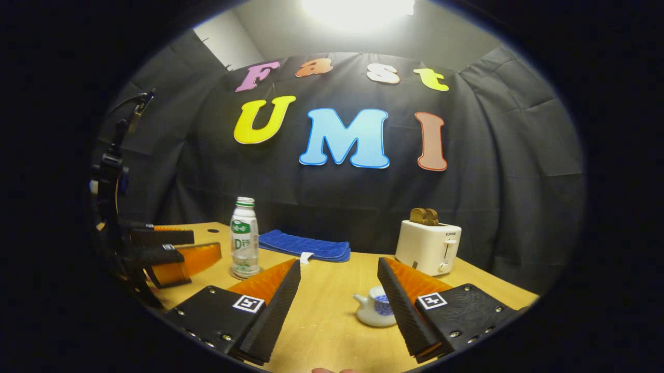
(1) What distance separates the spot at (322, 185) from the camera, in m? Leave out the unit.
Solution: 0.626
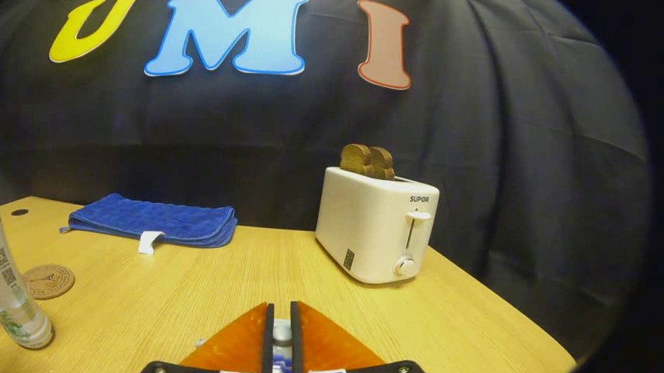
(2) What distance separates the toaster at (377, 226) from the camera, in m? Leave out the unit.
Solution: 0.315
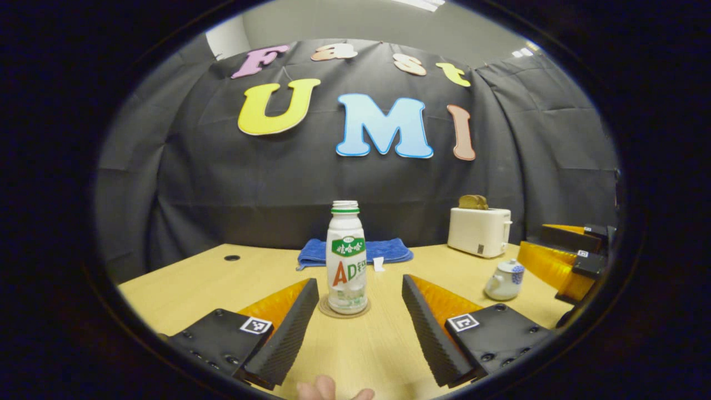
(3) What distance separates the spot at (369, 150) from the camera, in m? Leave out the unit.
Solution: 0.621
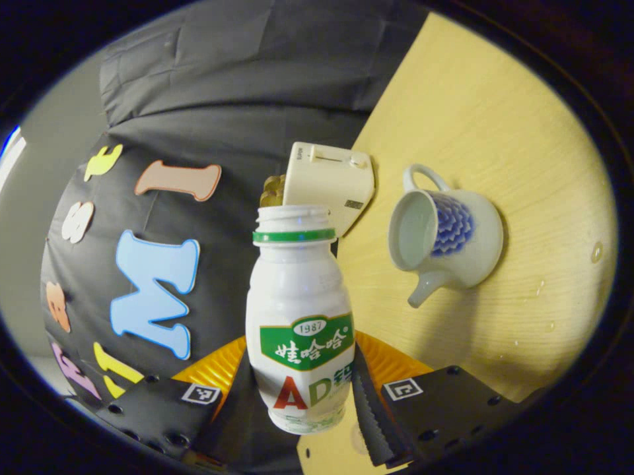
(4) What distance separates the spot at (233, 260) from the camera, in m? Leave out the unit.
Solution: 0.489
